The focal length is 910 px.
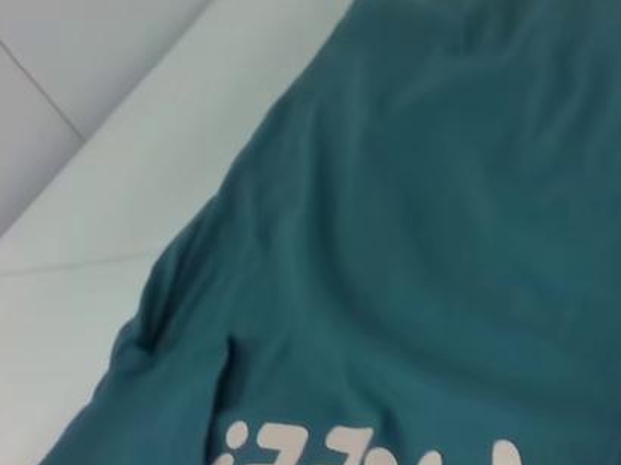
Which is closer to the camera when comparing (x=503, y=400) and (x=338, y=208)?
(x=503, y=400)

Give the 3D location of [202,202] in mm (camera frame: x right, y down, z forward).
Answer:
(-81, -23, 690)

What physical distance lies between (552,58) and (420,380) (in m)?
0.24

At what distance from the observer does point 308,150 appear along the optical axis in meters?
0.62

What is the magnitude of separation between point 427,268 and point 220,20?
666mm

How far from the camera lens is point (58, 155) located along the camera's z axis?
995 millimetres

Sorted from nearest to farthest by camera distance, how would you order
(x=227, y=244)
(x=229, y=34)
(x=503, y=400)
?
(x=503, y=400) < (x=227, y=244) < (x=229, y=34)

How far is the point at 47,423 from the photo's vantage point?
56.8cm

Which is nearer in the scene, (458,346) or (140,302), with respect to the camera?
(458,346)

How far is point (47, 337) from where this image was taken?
665 mm

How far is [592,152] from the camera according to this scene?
17.75 inches

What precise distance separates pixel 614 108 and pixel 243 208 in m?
0.26

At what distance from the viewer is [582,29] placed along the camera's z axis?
0.55 m

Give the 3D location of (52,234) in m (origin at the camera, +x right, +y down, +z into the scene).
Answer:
(-0.233, 0.001, 0.830)

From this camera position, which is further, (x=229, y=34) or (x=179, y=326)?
(x=229, y=34)

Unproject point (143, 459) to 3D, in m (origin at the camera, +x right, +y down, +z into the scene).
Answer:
(-0.084, 0.115, 0.463)

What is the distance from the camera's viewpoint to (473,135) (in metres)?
0.53

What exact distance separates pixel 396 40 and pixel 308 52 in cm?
14.5

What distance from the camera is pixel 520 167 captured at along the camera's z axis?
477mm

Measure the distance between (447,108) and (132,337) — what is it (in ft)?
0.78

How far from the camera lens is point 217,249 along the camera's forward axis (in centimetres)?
60.2

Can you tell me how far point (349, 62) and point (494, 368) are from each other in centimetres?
37.3

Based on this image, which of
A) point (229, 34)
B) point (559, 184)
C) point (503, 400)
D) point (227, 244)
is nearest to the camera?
point (503, 400)
